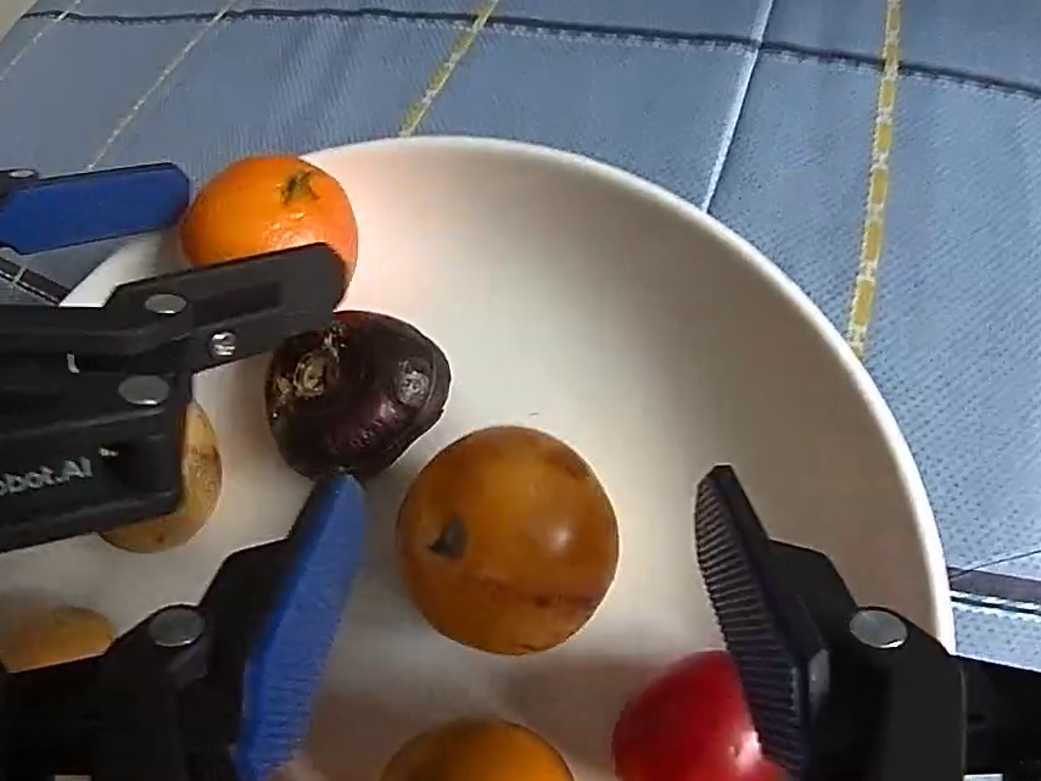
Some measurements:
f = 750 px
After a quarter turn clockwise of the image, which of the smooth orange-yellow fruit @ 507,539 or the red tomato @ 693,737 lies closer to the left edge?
The red tomato.
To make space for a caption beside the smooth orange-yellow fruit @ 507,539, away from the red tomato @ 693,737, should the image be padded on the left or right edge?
Left.
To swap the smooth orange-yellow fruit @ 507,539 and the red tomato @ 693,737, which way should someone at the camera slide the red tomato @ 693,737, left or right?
Left.
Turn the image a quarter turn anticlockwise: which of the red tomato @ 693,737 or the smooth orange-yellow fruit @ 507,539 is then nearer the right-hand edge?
The red tomato.
